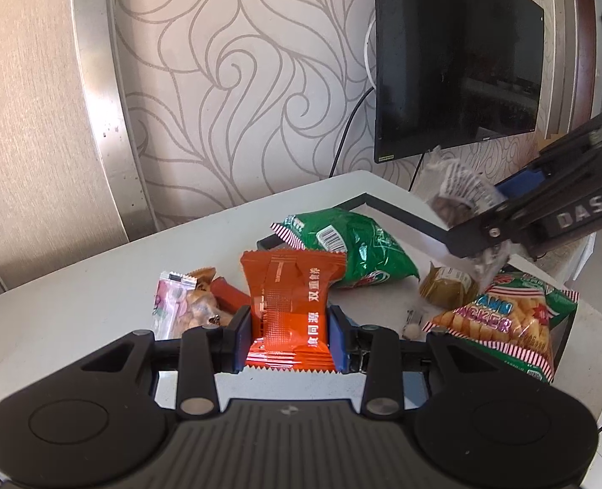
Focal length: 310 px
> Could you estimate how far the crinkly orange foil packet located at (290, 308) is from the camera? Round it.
Depth: 0.14 metres.
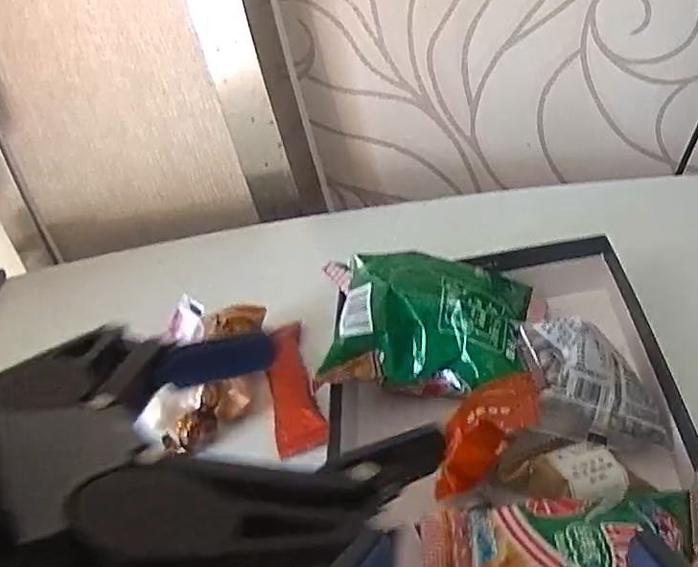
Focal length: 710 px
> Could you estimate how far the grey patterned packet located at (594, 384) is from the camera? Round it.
Depth: 0.32 metres.
